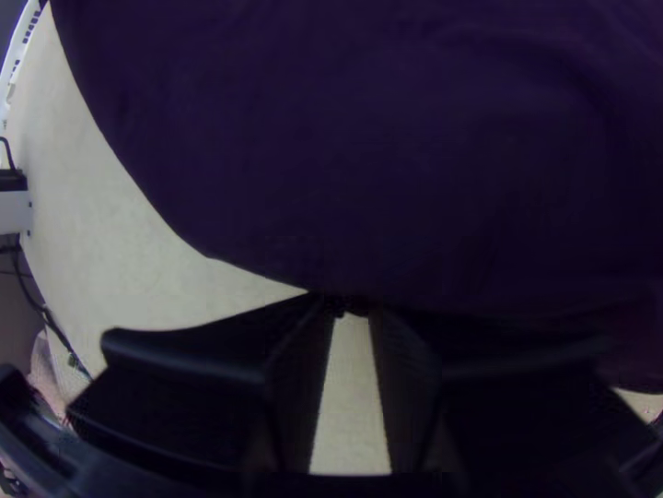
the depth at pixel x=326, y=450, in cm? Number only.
14.6
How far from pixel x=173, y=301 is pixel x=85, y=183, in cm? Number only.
12.6
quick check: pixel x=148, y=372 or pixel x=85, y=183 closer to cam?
pixel x=148, y=372
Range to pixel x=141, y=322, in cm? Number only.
17.8
